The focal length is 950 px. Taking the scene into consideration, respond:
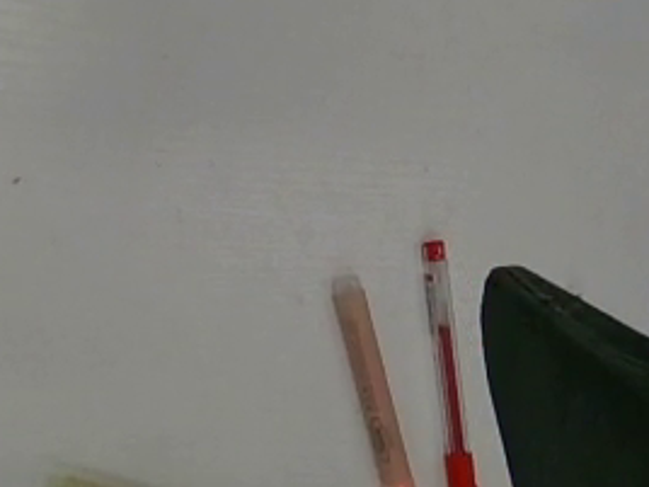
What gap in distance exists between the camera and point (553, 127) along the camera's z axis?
413 millimetres

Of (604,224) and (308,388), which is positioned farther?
(604,224)

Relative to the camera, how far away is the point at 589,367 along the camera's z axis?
0.110 meters

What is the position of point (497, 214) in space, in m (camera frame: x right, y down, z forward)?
(0.070, -0.013, 0.400)

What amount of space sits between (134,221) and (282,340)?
72 mm

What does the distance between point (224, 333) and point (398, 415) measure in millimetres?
79

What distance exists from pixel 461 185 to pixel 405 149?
29 millimetres

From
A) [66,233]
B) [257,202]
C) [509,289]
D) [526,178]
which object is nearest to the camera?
[509,289]

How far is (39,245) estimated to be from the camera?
319mm

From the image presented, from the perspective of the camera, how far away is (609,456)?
0.106 metres

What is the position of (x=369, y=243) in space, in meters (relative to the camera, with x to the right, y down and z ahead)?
(0.017, -0.001, 0.374)

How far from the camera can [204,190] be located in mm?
345

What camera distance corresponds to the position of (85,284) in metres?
0.326

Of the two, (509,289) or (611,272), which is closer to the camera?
(509,289)

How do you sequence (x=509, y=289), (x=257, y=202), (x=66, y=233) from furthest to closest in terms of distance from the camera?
1. (x=257, y=202)
2. (x=66, y=233)
3. (x=509, y=289)

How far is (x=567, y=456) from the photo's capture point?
0.118 m

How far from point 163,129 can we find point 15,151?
0.176 ft

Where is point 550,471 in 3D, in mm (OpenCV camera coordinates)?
(28, 28, 124)

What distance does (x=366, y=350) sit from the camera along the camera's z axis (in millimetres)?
366

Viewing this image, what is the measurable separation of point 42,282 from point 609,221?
0.244 meters

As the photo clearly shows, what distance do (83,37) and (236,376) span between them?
13.4 cm

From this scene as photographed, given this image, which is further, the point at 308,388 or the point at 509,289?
the point at 308,388

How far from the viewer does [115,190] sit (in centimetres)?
33.1
